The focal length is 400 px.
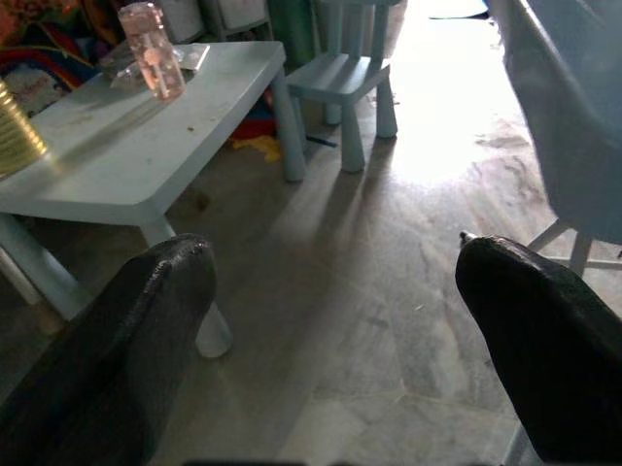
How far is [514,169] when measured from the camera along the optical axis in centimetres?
125.7

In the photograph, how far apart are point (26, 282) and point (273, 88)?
81.1 centimetres

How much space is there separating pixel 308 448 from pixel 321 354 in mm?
192

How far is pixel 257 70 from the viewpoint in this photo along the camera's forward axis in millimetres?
954

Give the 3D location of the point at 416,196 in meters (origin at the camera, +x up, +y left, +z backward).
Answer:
(0.110, -0.315, -1.215)

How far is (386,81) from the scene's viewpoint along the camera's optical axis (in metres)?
1.329

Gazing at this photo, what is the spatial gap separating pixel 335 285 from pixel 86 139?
0.652m

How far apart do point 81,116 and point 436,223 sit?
93.9 cm

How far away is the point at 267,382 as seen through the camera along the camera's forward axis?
86.6 centimetres

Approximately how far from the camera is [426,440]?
0.758m

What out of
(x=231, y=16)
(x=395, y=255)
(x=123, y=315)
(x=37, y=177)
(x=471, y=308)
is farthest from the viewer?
(x=231, y=16)

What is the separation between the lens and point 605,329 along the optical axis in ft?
0.201

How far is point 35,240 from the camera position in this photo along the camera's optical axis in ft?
2.933

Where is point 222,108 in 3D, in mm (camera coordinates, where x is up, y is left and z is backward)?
(262, 193, -835)

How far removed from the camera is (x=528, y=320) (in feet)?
0.241

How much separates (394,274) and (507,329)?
0.960 metres

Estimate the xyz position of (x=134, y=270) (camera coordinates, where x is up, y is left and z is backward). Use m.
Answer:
(-0.007, 0.033, -0.074)

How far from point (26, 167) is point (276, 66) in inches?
23.91

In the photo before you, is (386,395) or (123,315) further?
(386,395)

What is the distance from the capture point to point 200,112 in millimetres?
836

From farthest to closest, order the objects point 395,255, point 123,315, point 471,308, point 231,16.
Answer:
1. point 231,16
2. point 395,255
3. point 471,308
4. point 123,315

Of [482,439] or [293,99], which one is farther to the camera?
[293,99]

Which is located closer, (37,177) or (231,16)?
(37,177)
